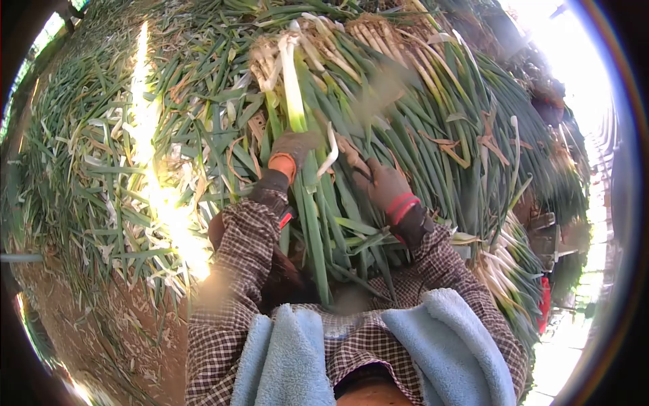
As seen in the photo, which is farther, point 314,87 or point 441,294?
point 314,87

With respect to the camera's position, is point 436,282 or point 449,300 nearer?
point 449,300

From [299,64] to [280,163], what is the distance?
1.062 ft

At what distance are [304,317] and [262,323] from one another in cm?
5.7

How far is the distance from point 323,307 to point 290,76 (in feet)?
1.549

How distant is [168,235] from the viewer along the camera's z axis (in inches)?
26.96

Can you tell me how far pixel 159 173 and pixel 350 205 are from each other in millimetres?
658

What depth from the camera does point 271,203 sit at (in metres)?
0.333

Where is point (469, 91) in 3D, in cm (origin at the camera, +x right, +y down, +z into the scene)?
(49.1, -32.1, 44.3)

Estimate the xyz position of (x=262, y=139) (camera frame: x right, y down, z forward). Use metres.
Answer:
(-0.132, -0.152, 0.541)

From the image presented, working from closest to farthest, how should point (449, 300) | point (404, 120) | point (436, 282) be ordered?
point (449, 300), point (436, 282), point (404, 120)

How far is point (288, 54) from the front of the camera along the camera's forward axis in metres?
0.415

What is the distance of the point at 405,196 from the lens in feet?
1.185

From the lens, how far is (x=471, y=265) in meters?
0.530

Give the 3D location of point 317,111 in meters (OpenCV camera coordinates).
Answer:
(0.015, -0.199, 0.470)

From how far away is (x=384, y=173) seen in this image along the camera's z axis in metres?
0.380

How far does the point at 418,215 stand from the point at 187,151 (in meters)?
0.753

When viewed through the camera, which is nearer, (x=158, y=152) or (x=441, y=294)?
(x=441, y=294)

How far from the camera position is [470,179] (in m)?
0.472

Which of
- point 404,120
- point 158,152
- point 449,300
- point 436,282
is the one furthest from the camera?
point 158,152

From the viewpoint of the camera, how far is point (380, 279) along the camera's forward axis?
46.5 cm

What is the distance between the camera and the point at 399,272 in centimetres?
48.4

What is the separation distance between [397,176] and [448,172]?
0.780 ft
